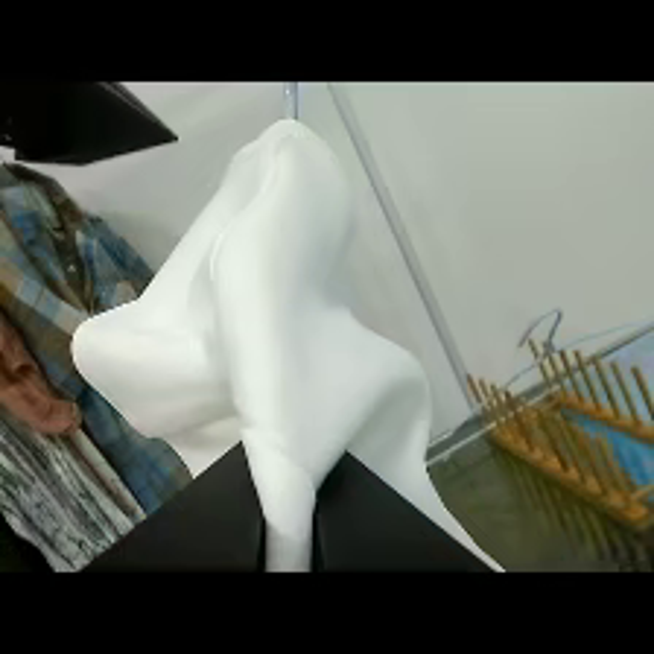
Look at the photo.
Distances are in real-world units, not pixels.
As the crow flies, pixel (652, 468) to pixel (433, 345) is 17.2 inches.
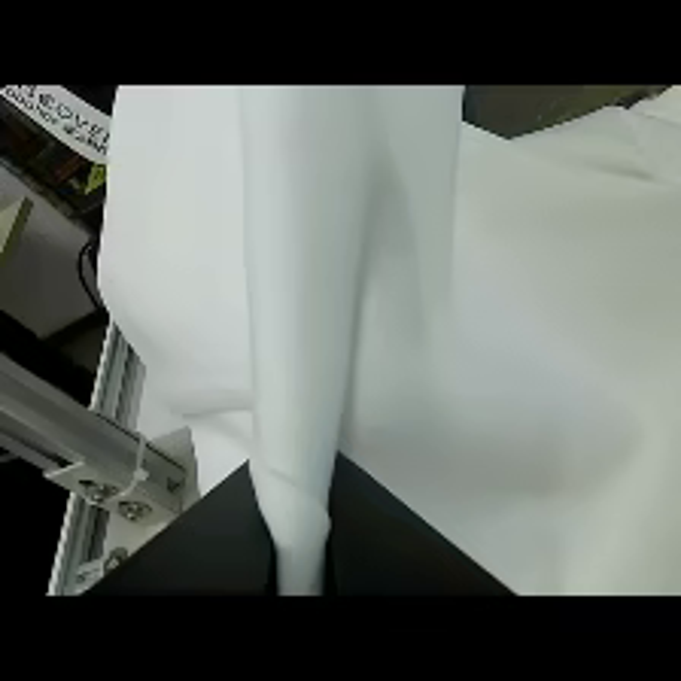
As the crow flies, pixel (56, 469) to pixel (22, 445) is 1.0 inches.
